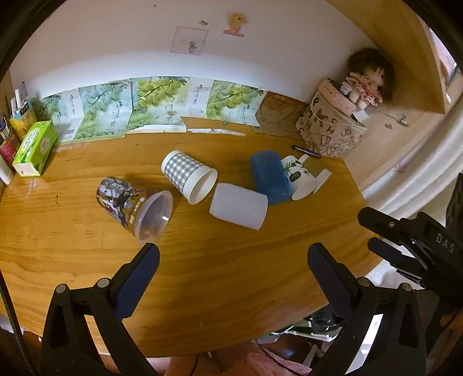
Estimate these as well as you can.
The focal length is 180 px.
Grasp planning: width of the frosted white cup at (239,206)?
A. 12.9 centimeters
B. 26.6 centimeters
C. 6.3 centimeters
C. 6.3 centimeters

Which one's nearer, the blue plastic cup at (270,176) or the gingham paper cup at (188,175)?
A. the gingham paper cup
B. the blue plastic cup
A. the gingham paper cup

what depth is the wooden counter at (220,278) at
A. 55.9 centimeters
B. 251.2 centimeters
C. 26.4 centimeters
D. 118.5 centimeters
C. 26.4 centimeters

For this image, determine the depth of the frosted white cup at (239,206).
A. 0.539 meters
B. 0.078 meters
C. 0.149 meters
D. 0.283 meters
D. 0.283 meters

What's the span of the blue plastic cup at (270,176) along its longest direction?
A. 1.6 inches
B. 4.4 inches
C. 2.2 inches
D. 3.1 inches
B. 4.4 inches

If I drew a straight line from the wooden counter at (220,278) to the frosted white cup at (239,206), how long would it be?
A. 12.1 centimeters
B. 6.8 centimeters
A. 12.1 centimeters

